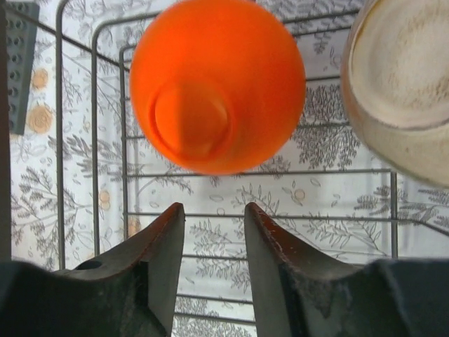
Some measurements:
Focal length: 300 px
(1) Side offset from my fingertips to the dish rack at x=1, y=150 (inches)?
Solution: left: 4.6
(2) depth from camera for the cream bowl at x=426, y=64
Report lengths in inches. Digits only.
Solution: 4.2
(3) Sideways, where's the cream bowl compared to the fingertips (inches)?
Solution: right: 3.0
(4) Still short of the dish rack after the jaws advance 2 in straight ahead?
Solution: No.
